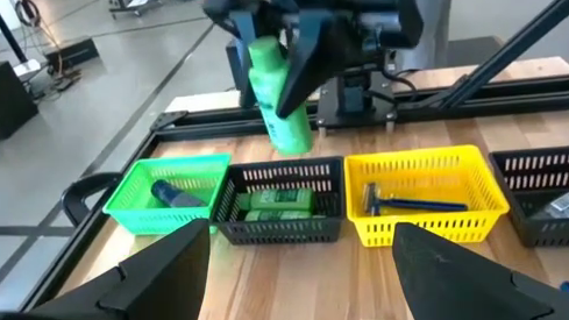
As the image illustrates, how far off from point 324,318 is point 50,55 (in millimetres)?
4637

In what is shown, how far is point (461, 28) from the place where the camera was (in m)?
2.981

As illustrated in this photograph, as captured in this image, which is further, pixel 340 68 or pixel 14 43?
pixel 14 43

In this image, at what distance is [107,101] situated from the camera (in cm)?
324.2

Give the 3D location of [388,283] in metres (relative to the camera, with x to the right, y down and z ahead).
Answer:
(0.106, 0.126, 0.383)

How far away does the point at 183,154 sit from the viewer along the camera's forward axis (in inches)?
25.97

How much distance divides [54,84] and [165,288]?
172.18 inches

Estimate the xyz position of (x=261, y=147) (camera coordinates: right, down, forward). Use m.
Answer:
(-0.039, -0.021, 0.632)

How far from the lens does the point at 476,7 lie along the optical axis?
10.682ft

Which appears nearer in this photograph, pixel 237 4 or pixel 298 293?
pixel 237 4

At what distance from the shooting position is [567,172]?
1.417 feet

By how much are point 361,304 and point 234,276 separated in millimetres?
145

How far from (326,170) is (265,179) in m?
0.082

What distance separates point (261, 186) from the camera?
0.514 meters

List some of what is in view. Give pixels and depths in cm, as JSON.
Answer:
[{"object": "green bin", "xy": [166, 193], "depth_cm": 52.8}, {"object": "bright green mini bottle", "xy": [275, 91], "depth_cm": 28.7}, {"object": "black bin", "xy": [283, 204], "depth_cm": 47.0}, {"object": "yellow bin", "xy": [428, 194], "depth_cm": 47.0}]

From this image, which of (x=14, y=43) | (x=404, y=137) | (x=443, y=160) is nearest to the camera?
(x=443, y=160)

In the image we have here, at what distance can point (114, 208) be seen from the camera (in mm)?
472

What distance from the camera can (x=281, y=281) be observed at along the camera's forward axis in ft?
1.337
